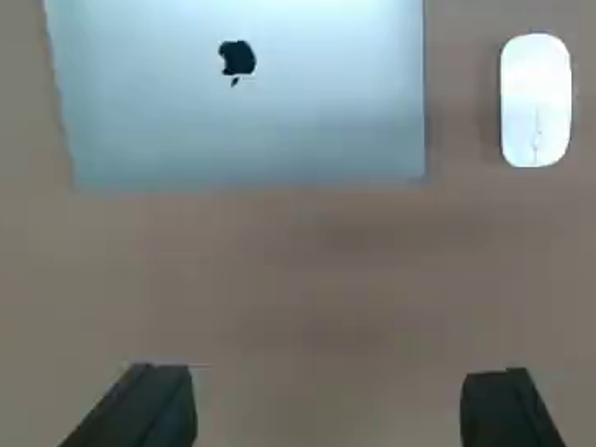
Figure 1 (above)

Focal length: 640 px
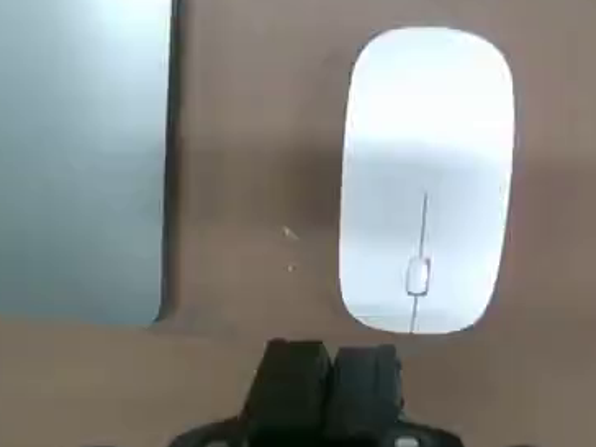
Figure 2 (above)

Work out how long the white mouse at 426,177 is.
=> 0.111 m
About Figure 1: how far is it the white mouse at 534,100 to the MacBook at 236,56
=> 0.249 m
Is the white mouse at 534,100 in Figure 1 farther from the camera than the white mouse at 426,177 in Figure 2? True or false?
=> true
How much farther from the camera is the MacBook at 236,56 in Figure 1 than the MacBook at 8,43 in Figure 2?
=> 0.301 m
